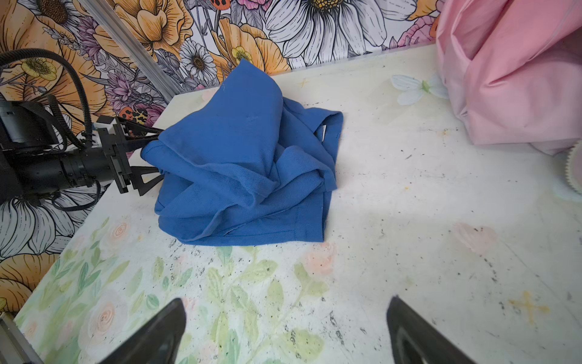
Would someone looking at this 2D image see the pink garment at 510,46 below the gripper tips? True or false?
false
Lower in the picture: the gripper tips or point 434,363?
point 434,363
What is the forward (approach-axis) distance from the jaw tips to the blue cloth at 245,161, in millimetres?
218 millimetres
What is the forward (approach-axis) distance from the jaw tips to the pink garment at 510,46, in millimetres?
167 millimetres
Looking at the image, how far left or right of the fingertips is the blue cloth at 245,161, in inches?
2.1 inches to the left
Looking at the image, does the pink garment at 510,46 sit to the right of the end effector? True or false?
true
